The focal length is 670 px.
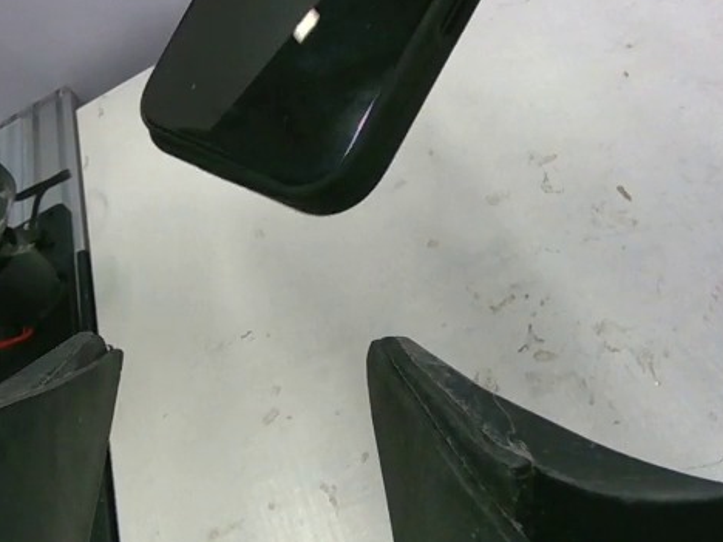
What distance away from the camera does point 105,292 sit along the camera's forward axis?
0.492 m

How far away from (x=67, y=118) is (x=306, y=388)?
0.432 m

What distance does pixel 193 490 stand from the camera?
377 millimetres

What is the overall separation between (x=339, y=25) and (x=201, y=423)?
313mm

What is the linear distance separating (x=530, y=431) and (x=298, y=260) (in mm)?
364

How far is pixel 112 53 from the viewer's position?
2.209 feet

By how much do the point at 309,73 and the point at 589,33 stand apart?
1.332 feet

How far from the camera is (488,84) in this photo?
0.492 meters

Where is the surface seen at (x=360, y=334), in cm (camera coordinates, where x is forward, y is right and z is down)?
(40.5, -0.2, 3.8)

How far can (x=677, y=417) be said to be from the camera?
1.087ft

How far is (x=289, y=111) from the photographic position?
0.139 metres

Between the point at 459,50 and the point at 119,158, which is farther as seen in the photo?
the point at 119,158

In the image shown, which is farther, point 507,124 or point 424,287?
point 507,124

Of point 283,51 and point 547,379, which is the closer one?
point 283,51

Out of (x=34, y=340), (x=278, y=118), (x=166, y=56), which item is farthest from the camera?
(x=34, y=340)

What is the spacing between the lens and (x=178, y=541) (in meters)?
0.362

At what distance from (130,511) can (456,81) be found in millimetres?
368

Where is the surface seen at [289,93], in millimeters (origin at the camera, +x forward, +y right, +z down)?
(141, -15, -37)

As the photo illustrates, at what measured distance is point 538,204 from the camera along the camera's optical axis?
1.379ft

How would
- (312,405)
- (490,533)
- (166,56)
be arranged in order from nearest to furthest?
(490,533), (166,56), (312,405)

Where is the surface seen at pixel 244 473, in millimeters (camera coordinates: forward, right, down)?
(374, -66, 114)

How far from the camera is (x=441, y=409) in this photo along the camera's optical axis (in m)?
0.102

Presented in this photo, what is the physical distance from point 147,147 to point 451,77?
269 mm
